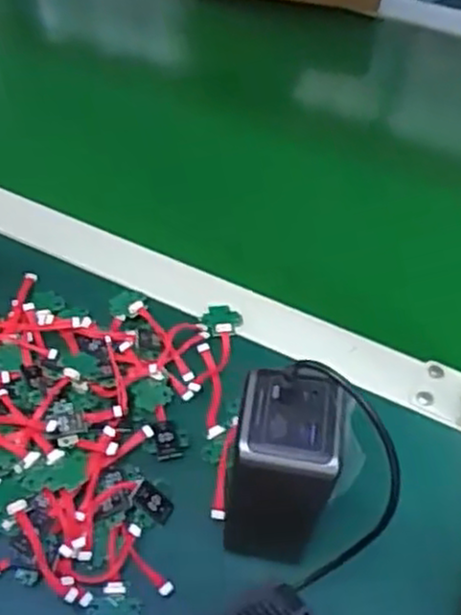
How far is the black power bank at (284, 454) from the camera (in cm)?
39.1
